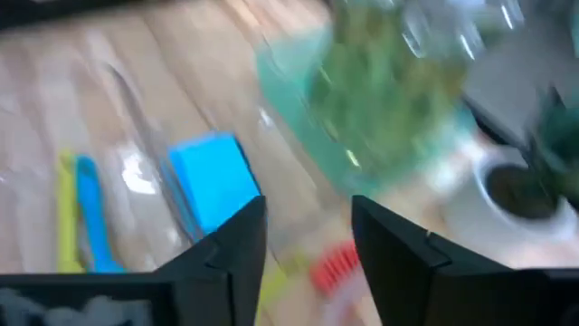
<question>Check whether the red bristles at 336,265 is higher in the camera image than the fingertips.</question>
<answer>no</answer>
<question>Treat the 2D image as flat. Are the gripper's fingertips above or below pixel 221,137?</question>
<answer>below</answer>
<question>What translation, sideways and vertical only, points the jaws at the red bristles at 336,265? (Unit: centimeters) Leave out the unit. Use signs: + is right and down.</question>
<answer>[+4.0, +16.1]</answer>
